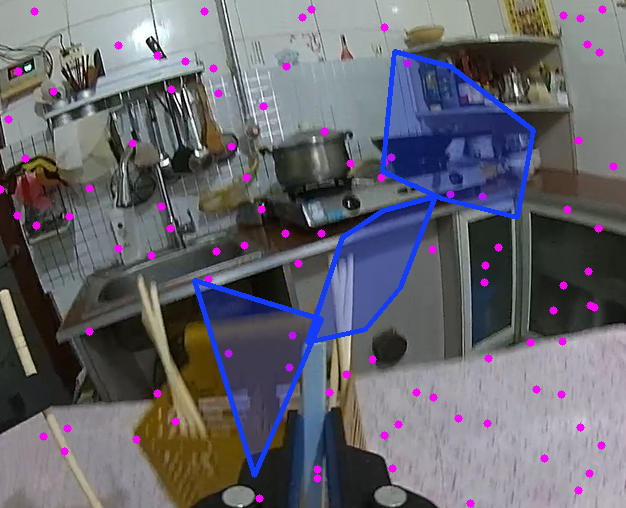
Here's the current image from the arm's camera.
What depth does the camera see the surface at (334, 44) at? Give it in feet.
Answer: 5.1 feet.
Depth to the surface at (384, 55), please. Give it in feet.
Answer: 5.5 feet.
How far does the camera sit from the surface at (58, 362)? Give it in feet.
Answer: 4.4 feet.
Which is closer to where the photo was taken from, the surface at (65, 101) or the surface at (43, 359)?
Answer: The surface at (65, 101).
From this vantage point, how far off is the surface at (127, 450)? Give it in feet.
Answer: 1.3 feet.
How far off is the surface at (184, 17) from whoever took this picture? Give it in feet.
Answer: 4.3 feet.
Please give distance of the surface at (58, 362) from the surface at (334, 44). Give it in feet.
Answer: 5.8 feet.
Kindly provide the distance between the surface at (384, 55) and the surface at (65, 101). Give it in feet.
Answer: 4.4 feet.
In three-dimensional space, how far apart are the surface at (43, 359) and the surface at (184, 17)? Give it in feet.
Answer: 4.9 feet.
